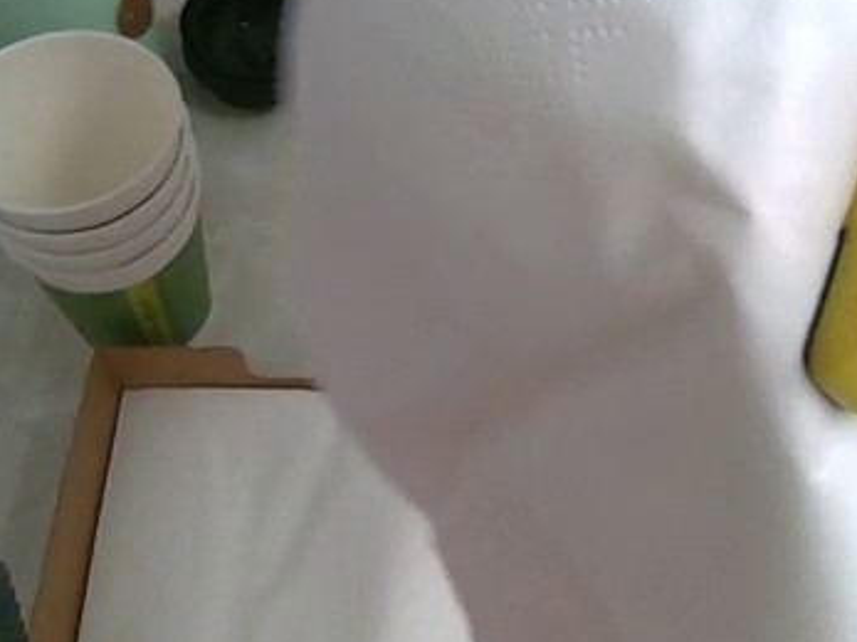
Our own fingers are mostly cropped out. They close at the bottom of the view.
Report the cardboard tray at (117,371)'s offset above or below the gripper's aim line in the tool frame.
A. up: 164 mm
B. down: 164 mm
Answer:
B
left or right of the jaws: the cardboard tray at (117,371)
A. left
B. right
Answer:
A
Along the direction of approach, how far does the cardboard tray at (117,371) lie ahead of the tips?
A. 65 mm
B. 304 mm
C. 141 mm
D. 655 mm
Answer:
B
